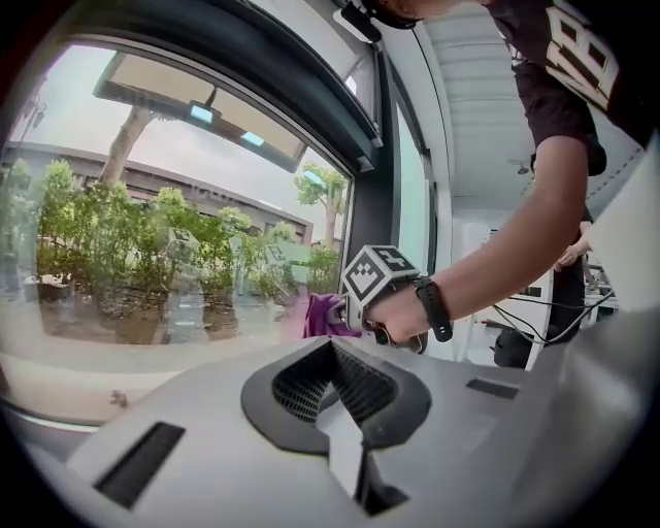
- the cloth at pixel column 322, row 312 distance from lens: 316 millimeters
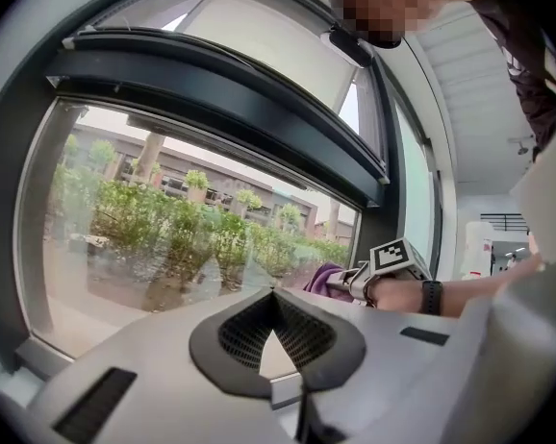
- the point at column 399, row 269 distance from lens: 159 millimeters
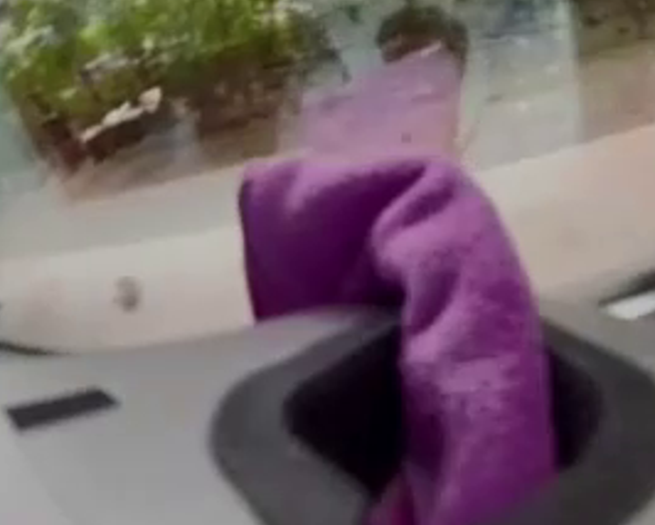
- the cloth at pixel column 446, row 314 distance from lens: 79 millimeters
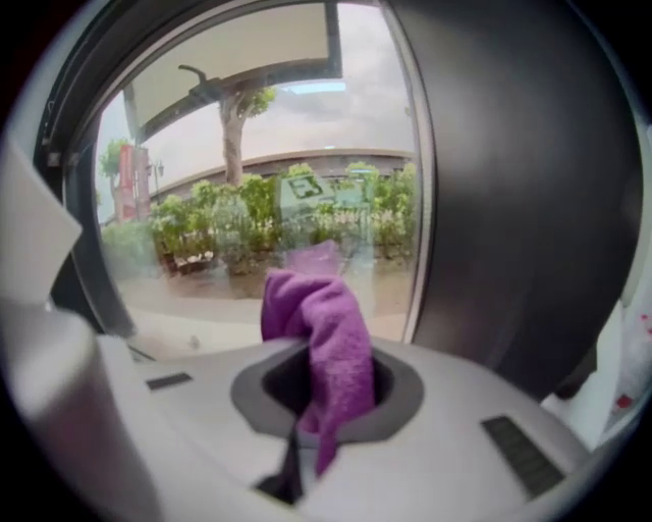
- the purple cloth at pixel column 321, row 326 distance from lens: 81 millimeters
